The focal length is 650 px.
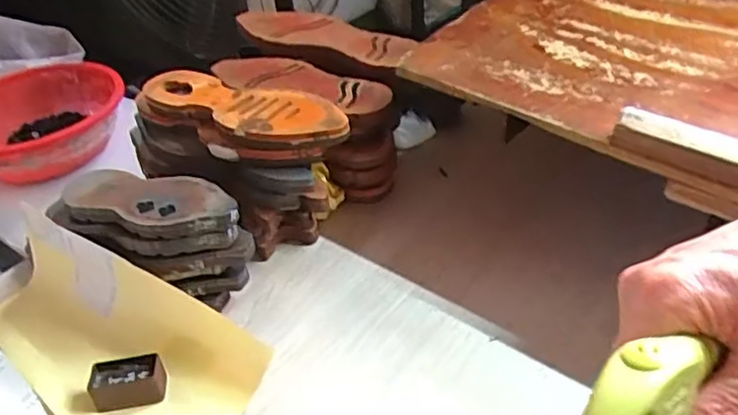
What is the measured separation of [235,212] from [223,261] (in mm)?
67

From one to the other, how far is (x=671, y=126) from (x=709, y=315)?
1.164 feet

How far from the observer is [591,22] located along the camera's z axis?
79.1 centimetres

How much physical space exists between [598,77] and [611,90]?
2.9 centimetres

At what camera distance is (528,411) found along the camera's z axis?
0.632 metres

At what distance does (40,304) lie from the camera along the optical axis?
784 mm

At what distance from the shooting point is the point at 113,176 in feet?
2.417

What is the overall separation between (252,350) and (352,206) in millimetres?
287

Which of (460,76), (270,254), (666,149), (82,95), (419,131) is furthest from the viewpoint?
(82,95)

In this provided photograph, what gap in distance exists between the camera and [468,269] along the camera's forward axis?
2.548 ft

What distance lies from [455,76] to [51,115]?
4.591ft

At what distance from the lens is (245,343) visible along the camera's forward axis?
0.659 meters

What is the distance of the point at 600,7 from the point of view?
810 mm

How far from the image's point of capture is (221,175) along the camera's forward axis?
0.774 metres

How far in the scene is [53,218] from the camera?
73.3 centimetres

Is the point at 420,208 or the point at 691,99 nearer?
the point at 691,99

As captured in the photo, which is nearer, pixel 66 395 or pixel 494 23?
pixel 66 395

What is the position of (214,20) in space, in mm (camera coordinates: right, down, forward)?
(-310, -376, 1314)

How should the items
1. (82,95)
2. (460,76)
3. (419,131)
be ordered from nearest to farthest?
(460,76)
(419,131)
(82,95)

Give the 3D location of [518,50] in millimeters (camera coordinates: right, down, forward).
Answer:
(171, -180, 750)

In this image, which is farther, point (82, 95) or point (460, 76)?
point (82, 95)

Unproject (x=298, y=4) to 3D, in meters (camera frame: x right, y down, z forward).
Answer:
(-0.173, -0.496, 1.599)

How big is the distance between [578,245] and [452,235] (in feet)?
0.502
